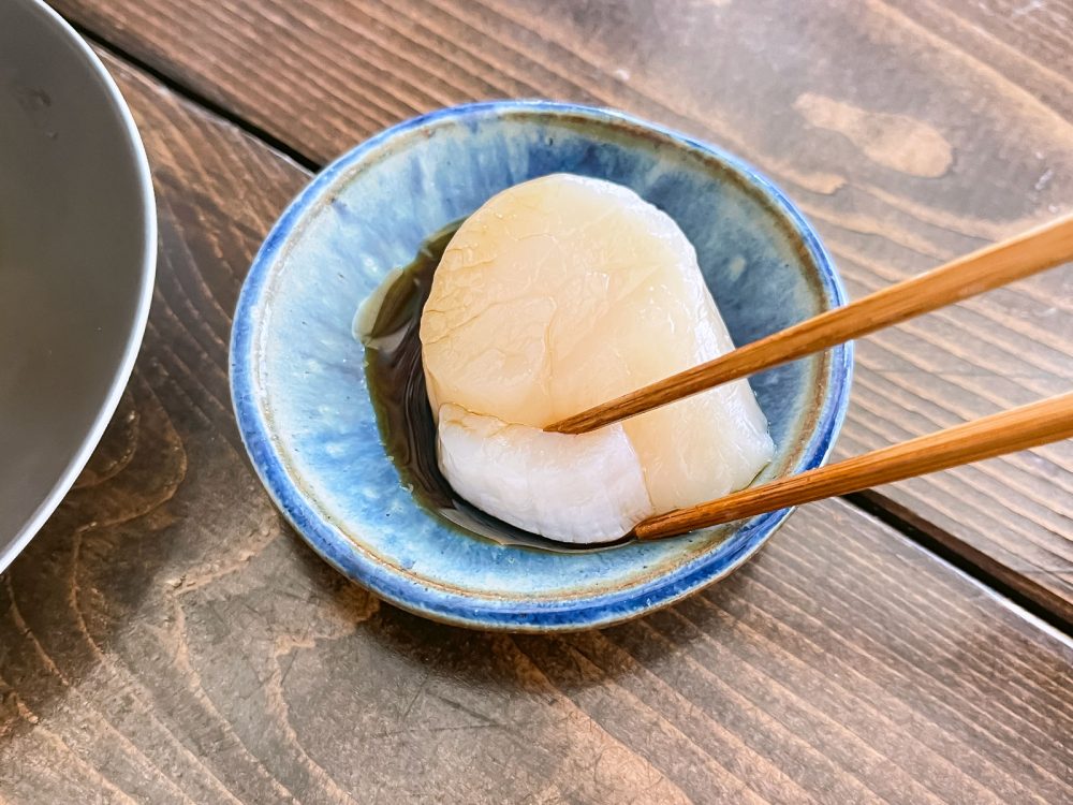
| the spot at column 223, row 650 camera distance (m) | 0.18 |
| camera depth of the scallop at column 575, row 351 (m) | 0.18 |
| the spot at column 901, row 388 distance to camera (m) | 0.20 |
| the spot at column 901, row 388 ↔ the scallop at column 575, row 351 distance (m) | 0.06 |
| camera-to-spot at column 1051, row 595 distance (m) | 0.18 |
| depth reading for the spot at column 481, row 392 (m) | 0.18 |
